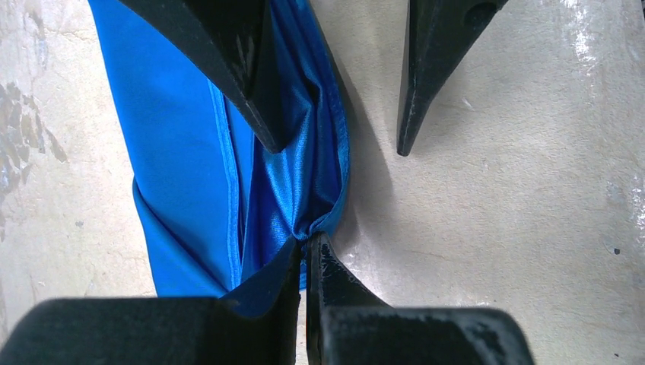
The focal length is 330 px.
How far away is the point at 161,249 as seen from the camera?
0.206 meters

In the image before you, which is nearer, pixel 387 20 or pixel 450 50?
pixel 450 50

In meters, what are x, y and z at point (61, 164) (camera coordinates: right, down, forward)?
(-0.219, -0.017, 0.266)

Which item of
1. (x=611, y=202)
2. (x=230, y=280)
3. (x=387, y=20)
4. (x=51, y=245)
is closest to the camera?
(x=611, y=202)

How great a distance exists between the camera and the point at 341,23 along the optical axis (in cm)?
16.4

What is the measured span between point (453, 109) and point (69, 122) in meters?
0.283

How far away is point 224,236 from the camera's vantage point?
198 mm

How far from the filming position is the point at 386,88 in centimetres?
16.0

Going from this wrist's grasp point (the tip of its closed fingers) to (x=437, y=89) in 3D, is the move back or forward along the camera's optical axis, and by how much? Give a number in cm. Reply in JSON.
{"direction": "back", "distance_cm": 3.6}

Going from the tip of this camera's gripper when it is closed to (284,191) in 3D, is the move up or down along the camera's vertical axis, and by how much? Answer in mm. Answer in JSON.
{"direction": "up", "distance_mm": 22}

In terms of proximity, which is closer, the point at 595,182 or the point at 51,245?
the point at 595,182

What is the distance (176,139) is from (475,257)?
0.181 meters

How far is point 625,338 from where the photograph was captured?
0.137 m

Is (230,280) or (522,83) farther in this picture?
(230,280)

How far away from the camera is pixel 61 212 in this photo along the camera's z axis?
10.86 inches

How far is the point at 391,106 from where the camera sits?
0.161 meters

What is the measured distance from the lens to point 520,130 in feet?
0.463

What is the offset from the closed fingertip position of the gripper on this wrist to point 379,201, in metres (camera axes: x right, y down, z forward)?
(0.035, -0.017, 0.021)

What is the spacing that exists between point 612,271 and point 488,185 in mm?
60

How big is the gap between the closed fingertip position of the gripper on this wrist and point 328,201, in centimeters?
2.3

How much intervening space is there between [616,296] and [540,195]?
0.052m

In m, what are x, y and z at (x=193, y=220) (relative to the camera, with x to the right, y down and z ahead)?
(-0.083, 0.022, 0.202)

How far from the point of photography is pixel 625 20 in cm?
12.3

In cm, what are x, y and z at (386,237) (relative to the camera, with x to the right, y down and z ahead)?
(3.1, 2.7, 17.0)

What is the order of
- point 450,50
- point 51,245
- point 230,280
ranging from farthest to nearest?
point 51,245
point 230,280
point 450,50

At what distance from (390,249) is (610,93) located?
113 mm

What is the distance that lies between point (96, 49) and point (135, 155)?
0.095 metres
